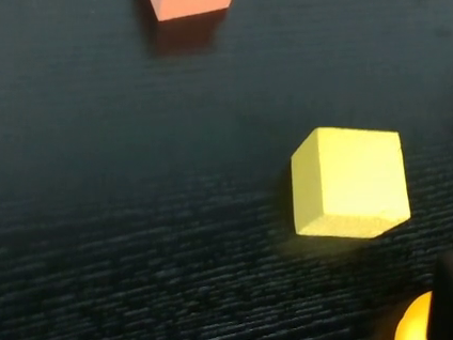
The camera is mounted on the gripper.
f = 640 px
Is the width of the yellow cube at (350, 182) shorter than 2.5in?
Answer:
Yes
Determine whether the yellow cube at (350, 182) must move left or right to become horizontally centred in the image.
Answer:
Left
